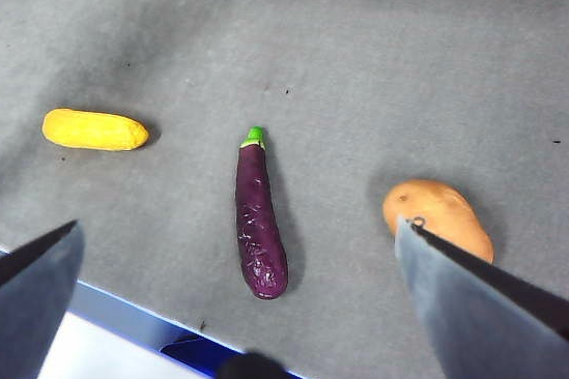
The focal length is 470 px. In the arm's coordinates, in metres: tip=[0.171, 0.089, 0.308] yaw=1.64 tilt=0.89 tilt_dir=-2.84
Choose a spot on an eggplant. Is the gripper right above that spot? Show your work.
Eggplant: at (258, 221)
Going straight down, the gripper lands at: (340, 336)
Error right in the picture ≈ -0.060 m
Error up in the picture ≈ 0.091 m
Picture right, in the arm's axes = (cos(yaw), sin(yaw)) = (cos(1.64), sin(1.64)) = (-0.069, 0.998)
Picture up, in the arm's axes = (-sin(yaw), cos(yaw)) = (-0.998, -0.069)
Move = error right * picture right + error up * picture up = -0.060 * (-0.069, 0.998) + 0.091 * (-0.998, -0.069) = (-0.087, -0.066) m
Target = tip + move = (0.171, 0.089) + (-0.087, -0.066) = (0.084, 0.023) m
Distance to move = sqrt((-0.087)^2 + (-0.066)^2) = 0.109 m
Lined up (within 0.02 m)? 0.109 >= 0.02, so no
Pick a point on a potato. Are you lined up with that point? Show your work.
Potato: at (436, 216)
Going straight down, the gripper lands at: (340, 336)
Error right in the picture ≈ 0.083 m
Error up in the picture ≈ 0.076 m
Picture right, in the arm's axes = (cos(yaw), sin(yaw)) = (cos(1.64), sin(1.64)) = (-0.069, 0.998)
Picture up, in the arm's axes = (-sin(yaw), cos(yaw)) = (-0.998, -0.069)
Move = error right * picture right + error up * picture up = 0.083 * (-0.069, 0.998) + 0.076 * (-0.998, -0.069) = (-0.082, 0.078) m
Target = tip + move = (0.171, 0.089) + (-0.082, 0.078) = (0.089, 0.167) m
Distance to move = sqrt((-0.082)^2 + 0.078^2) = 0.113 m
Lined up (within 0.02 m)? 0.113 >= 0.02, so no
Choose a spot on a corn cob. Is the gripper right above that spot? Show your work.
Corn cob: at (94, 128)
Going straight down, the gripper lands at: (340, 336)
Error right in the picture ≈ -0.240 m
Error up in the picture ≈ 0.209 m
Picture right, in the arm's axes = (cos(yaw), sin(yaw)) = (cos(1.64), sin(1.64)) = (-0.069, 0.998)
Picture up, in the arm's axes = (-sin(yaw), cos(yaw)) = (-0.998, -0.069)
Move = error right * picture right + error up * picture up = -0.240 * (-0.069, 0.998) + 0.209 * (-0.998, -0.069) = (-0.192, -0.254) m
Target = tip + move = (0.171, 0.089) + (-0.192, -0.254) = (-0.021, -0.165) m
Distance to move = sqrt((-0.192)^2 + (-0.254)^2) = 0.318 m
Lined up (within 0.02 m)? 0.318 >= 0.02, so no
